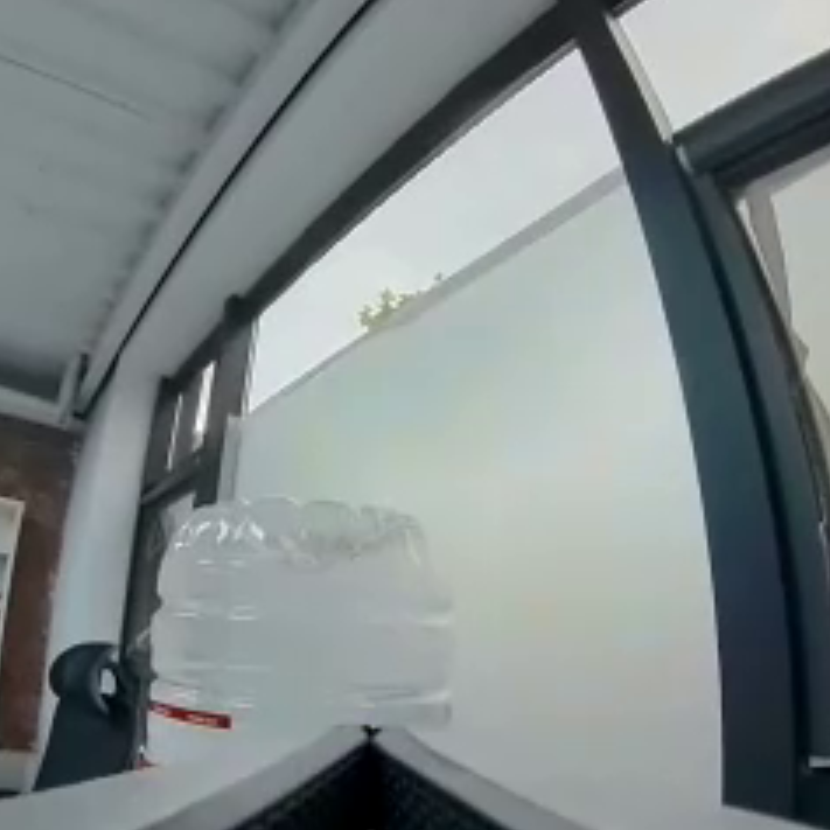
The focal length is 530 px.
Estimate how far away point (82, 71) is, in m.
1.36
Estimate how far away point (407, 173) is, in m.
1.41
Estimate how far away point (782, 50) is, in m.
0.62
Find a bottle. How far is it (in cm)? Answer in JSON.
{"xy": [295, 604], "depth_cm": 33.2}
